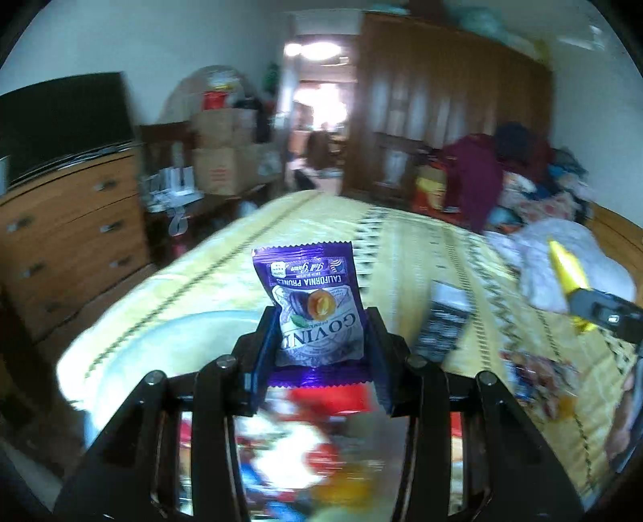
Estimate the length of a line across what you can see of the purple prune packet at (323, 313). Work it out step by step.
Actual size ≈ 3.9 cm
Edge pixels: (279, 319), (363, 308)
Size in pixels = sqrt((363 - 279)^2 + (319 - 308)^2) = 85 px
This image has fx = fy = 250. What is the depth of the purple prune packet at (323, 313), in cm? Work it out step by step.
Depth = focal length * actual size / size in pixels = 250 * 3.9 / 85 = 11.5 cm
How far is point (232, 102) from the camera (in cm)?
147.1
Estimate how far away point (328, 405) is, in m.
0.260
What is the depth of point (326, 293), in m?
0.115
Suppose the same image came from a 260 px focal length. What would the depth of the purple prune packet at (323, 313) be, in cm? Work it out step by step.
Depth = focal length * actual size / size in pixels = 260 * 3.9 / 85 = 11.9 cm
